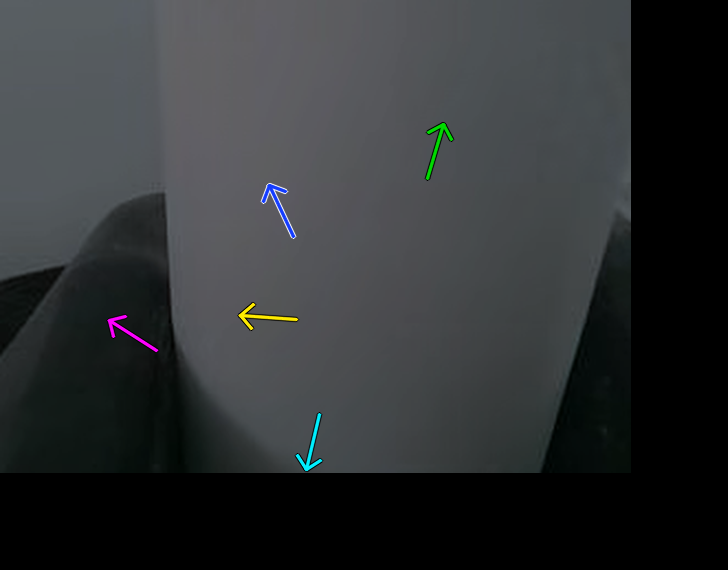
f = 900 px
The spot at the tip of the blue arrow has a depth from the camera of 6 centimetres.
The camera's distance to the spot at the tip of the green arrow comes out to 5 centimetres.
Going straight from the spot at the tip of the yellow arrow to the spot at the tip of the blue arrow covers 1 centimetre.
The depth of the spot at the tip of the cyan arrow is 7 centimetres.
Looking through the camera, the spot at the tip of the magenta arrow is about 6 centimetres away.
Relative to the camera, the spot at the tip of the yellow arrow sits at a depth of 6 centimetres.
